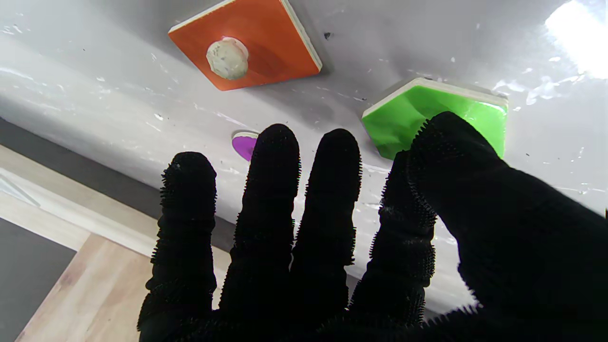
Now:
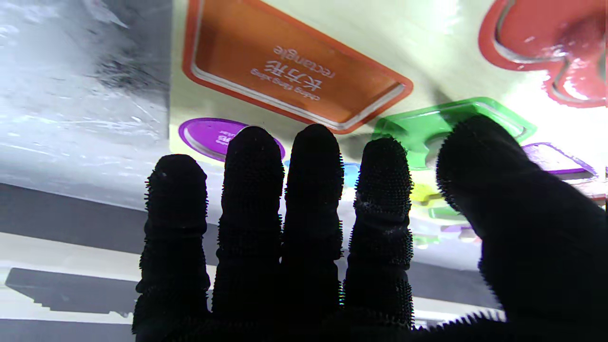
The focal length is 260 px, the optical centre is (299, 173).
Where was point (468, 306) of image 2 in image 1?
out of view
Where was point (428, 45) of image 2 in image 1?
out of view
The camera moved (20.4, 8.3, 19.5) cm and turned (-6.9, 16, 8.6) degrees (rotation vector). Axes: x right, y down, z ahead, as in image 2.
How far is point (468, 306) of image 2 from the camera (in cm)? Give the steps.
In image 1: out of view, so can't triangulate
Estimated depth: about 80.3 cm
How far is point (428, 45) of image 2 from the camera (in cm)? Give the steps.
In image 1: out of view, so can't triangulate
Estimated depth: about 6.1 cm
